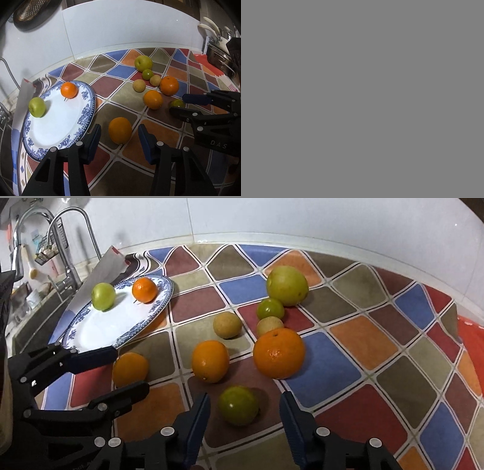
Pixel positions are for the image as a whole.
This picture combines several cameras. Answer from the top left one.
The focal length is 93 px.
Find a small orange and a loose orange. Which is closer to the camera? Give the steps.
Small orange: pixel (68, 90), depth: about 17.8 cm
Loose orange: pixel (120, 130), depth: about 10.9 cm
Compare the depths: 10.9 < 17.8
Closer to the camera: loose orange
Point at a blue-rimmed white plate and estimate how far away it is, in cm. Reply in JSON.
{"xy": [49, 132], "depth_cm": 13.8}
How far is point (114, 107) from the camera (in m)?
0.17
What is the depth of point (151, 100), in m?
0.14
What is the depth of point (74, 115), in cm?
16.0
